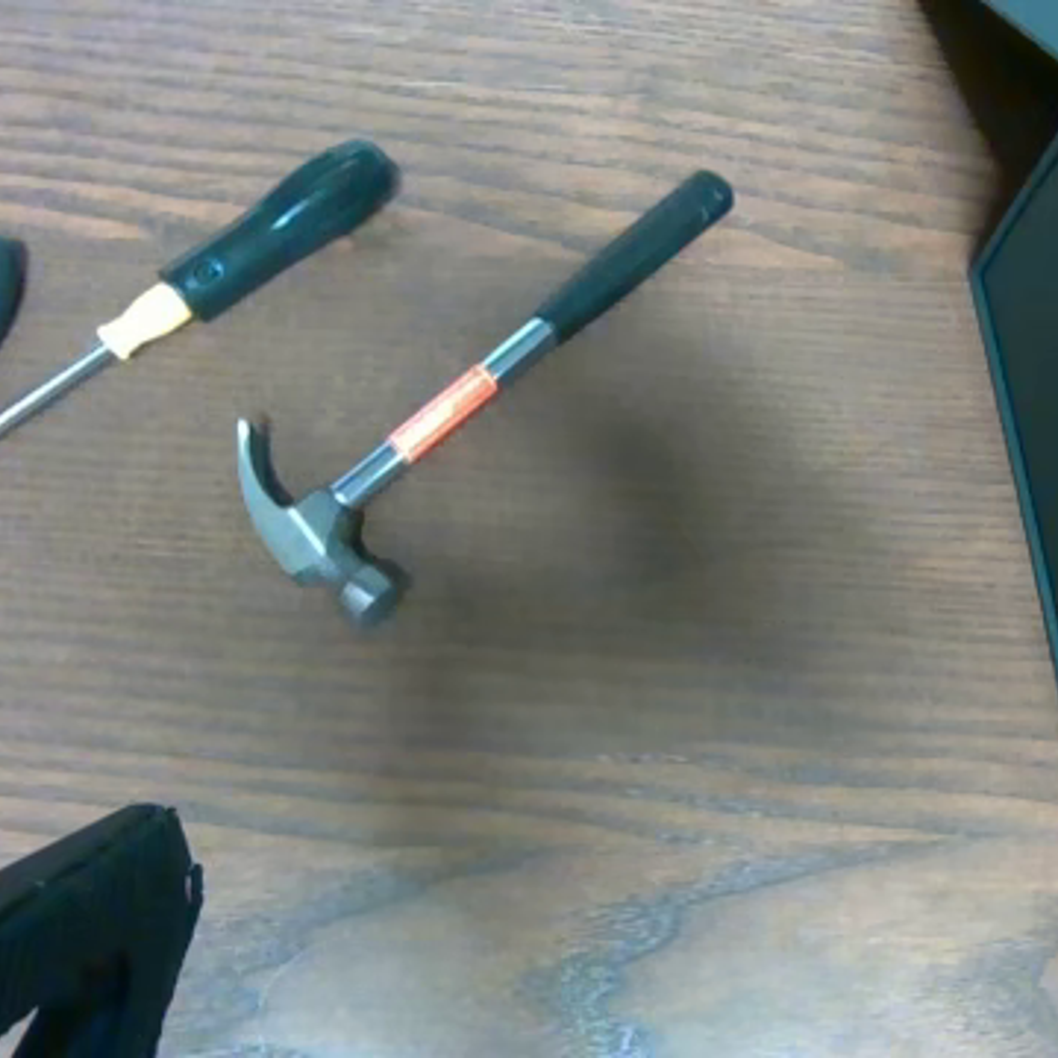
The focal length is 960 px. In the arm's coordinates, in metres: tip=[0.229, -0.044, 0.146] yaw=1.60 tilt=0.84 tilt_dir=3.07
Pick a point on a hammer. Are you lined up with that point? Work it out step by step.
Hammer: at (307, 527)
Where the gripper would land if lowered straight down: (587, 893)
Gap right in the picture ≈ -0.078 m
Gap up in the picture ≈ 0.090 m
Picture right, in the arm's axes = (cos(yaw), sin(yaw)) = (cos(1.60), sin(1.60)) = (-0.029, 1.000)
Picture up, in the arm's axes = (-sin(yaw), cos(yaw)) = (-1.000, -0.029)
Move = gap right × picture right + gap up × picture up = -0.078 × (-0.029, 1.000) + 0.090 × (-1.000, -0.029) = (-0.088, -0.081) m
New position = tip + move = (0.229, -0.044) + (-0.088, -0.081) = (0.141, -0.125) m
Length of the move = √((-0.088)² + (-0.081)²) = 0.120 m
Lined up (within 0.02 m)? 0.120 ≥ 0.02, so no
